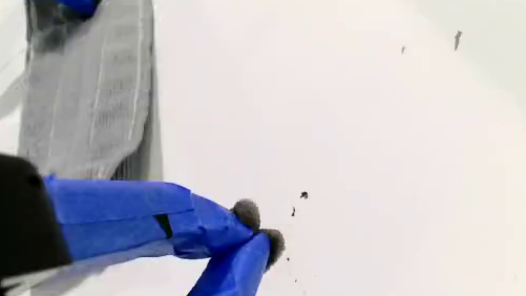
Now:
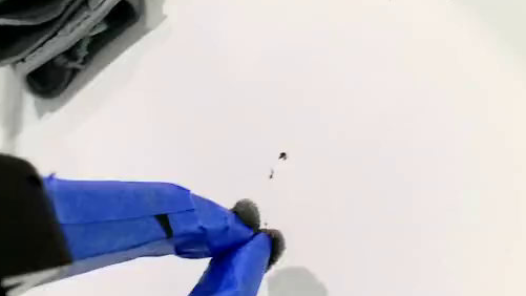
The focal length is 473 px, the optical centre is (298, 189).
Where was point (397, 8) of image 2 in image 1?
[408, 60]
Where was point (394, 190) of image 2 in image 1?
[412, 228]
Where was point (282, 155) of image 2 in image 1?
[303, 195]
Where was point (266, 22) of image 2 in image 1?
[285, 75]
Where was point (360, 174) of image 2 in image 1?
[379, 213]
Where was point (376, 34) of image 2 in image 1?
[389, 83]
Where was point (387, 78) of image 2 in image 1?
[401, 123]
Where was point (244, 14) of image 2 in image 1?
[264, 68]
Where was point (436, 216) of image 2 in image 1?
[454, 252]
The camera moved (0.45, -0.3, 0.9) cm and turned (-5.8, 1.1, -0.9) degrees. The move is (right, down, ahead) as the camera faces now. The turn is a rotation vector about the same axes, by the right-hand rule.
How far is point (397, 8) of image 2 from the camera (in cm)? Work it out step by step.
In image 1: (408, 60)
Lens distortion: small
Corrected for the turn = (408, 60) rotated by (5.8, -1.1, 0.9) degrees = (404, 9)
Parallax in x = 404 − 397 = 7 px, too small to triangulate
Estimated depth ≈ 18.2 cm
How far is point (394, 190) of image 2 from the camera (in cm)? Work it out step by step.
In image 1: (412, 228)
Lens distortion: small
Corrected for the turn = (412, 228) rotated by (5.8, -1.1, 0.9) degrees = (402, 182)
Parallax in x = 402 − 394 = 8 px, too small to triangulate
Estimated depth ≈ 15.7 cm
